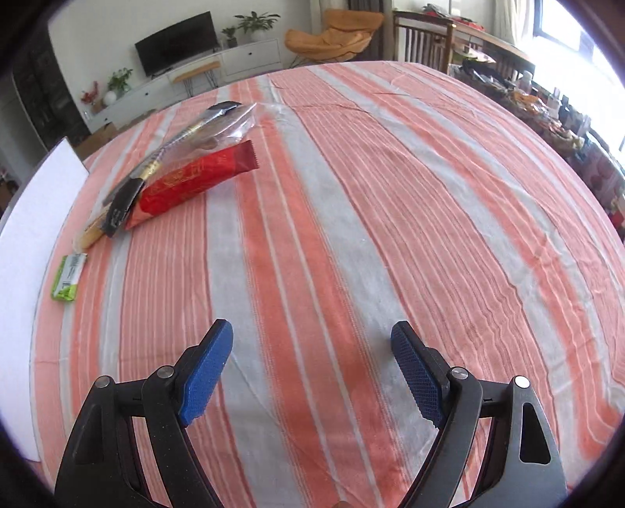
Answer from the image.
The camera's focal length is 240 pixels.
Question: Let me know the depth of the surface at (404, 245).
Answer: 14.9 centimetres

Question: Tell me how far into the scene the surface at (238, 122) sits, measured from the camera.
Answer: 22.4 centimetres

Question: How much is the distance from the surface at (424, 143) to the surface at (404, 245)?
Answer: 14.0 centimetres

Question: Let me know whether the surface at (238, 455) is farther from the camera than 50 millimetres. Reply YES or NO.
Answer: YES

